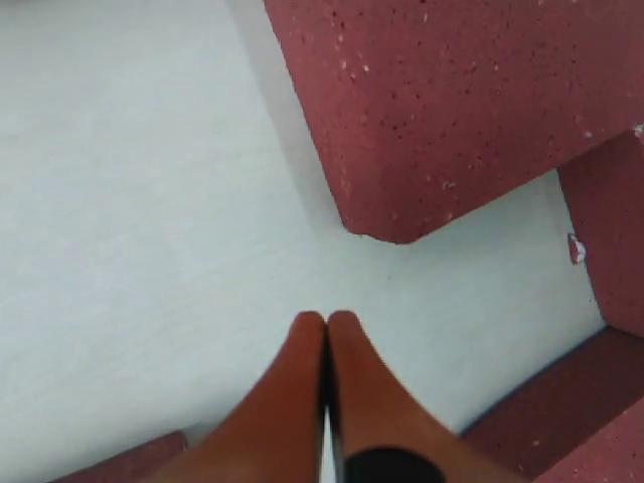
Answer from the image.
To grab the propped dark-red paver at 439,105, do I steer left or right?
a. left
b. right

b

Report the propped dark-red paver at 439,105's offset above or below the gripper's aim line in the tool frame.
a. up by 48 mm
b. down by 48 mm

a

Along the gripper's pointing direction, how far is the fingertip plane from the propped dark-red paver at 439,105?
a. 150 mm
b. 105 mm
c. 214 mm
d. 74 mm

d

